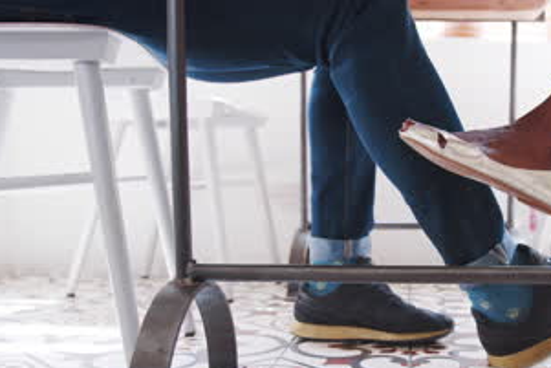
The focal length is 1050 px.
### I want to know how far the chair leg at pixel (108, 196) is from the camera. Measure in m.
1.485 m.

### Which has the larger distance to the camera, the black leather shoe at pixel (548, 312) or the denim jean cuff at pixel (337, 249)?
The denim jean cuff.

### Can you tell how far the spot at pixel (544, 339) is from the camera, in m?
1.523 m.

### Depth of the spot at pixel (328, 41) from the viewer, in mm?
1444 mm.

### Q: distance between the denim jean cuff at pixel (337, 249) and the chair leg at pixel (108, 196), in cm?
41.2 cm.

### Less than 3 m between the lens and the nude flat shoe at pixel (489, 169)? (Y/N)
Y.

